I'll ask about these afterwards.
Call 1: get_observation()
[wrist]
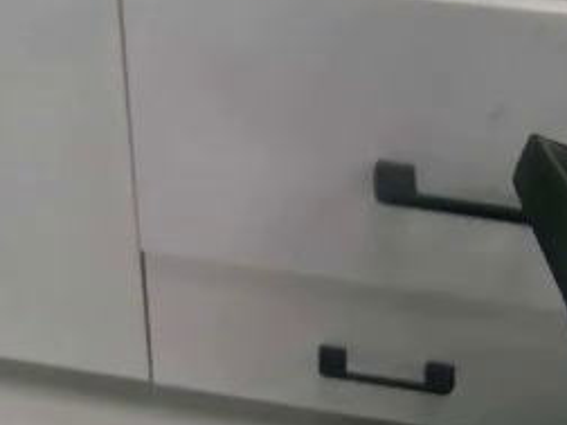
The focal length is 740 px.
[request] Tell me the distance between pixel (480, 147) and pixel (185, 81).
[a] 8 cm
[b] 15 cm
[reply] b
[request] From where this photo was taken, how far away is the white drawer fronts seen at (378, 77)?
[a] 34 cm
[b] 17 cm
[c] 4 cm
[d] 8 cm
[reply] a
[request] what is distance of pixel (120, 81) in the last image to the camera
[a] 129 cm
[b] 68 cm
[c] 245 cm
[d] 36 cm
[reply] d
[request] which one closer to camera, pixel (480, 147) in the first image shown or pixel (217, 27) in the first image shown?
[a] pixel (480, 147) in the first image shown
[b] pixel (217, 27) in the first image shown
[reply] b
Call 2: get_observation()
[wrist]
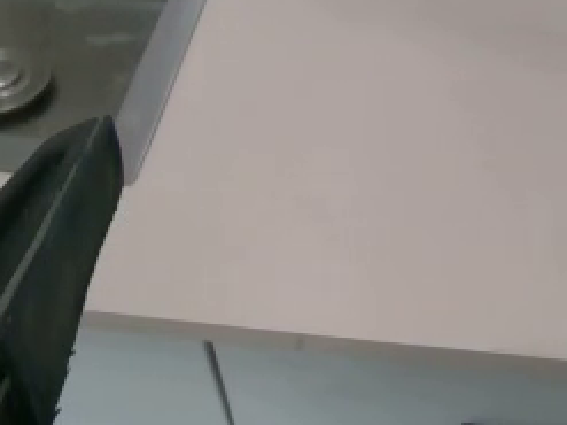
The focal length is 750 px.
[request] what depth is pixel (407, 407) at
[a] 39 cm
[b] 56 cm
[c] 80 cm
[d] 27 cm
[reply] a
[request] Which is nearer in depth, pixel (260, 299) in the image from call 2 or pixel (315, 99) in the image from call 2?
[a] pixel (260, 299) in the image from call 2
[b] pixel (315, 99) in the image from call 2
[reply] a
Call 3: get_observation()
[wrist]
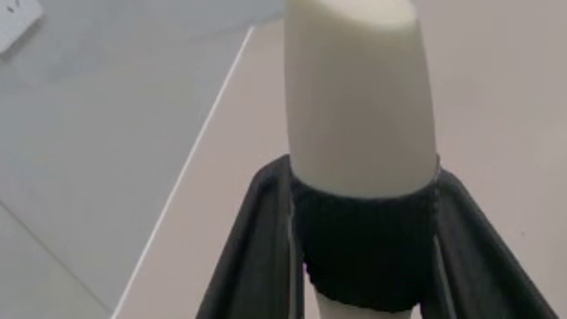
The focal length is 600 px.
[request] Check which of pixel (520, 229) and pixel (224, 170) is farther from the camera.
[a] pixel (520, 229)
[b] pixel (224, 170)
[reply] b
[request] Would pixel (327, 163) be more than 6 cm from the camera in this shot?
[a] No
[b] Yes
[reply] b
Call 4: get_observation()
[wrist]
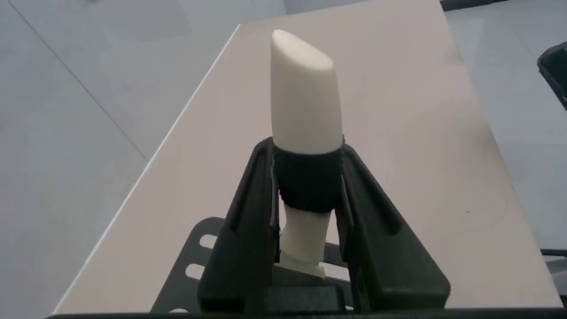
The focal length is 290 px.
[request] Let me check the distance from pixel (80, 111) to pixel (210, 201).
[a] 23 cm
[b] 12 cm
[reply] a
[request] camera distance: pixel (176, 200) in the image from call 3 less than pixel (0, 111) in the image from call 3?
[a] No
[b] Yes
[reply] a
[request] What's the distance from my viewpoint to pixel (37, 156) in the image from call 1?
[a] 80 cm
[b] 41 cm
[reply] b
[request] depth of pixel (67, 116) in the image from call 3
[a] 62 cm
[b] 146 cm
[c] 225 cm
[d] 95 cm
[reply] a
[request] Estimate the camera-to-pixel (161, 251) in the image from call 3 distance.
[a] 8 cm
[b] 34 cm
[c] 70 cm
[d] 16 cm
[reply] c
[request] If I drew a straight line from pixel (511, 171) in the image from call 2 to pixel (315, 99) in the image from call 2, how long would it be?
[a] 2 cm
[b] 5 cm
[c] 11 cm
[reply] c
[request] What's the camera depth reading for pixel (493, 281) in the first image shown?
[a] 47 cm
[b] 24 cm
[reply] a
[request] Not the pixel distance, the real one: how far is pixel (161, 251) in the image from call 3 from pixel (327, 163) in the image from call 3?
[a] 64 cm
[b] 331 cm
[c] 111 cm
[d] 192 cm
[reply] a
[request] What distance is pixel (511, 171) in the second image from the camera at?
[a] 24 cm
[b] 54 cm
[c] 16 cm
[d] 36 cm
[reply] d
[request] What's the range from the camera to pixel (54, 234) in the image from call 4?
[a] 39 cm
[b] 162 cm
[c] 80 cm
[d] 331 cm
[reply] a
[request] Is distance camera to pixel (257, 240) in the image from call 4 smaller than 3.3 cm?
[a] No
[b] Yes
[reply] a
